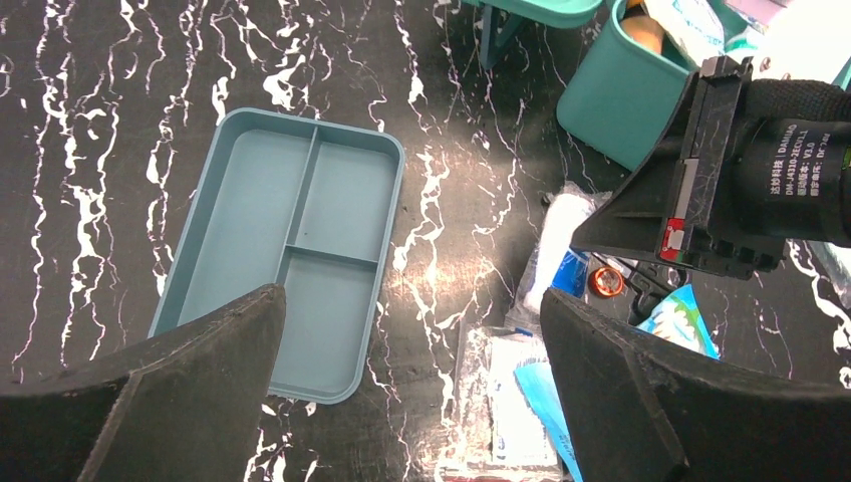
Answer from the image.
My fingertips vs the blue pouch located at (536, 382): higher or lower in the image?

higher

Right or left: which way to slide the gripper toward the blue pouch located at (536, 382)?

right

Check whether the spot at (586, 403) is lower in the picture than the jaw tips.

yes

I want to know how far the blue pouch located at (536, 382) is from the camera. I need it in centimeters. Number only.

31.6

